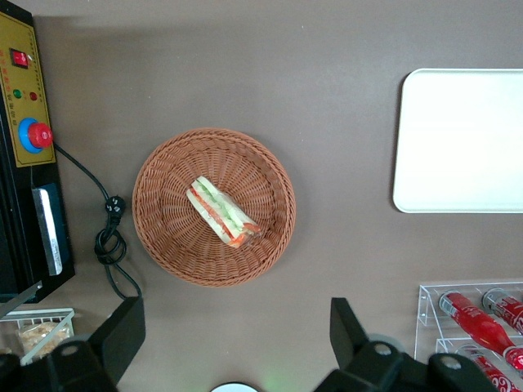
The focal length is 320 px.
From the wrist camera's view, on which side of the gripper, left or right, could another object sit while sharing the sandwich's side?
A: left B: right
A: left
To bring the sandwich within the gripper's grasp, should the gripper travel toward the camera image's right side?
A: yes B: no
B: no
